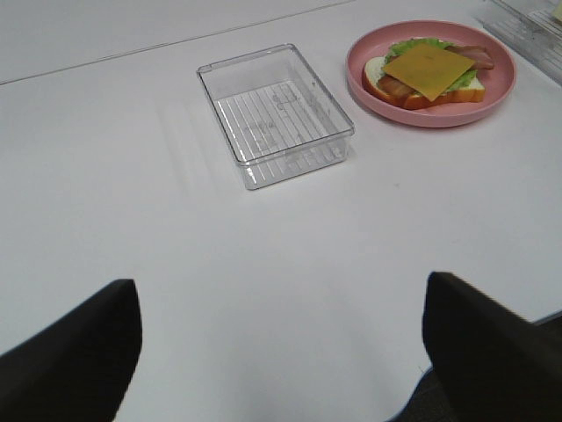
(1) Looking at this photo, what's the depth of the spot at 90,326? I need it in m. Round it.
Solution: Roughly 0.09 m.
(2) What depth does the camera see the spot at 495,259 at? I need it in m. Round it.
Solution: Roughly 0.40 m.
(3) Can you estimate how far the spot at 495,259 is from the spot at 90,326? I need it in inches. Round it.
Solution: Roughly 15 in.
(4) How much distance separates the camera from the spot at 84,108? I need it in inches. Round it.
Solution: Roughly 23 in.
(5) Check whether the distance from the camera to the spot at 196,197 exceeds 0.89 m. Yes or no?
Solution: No.
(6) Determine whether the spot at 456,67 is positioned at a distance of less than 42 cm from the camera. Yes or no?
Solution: No.
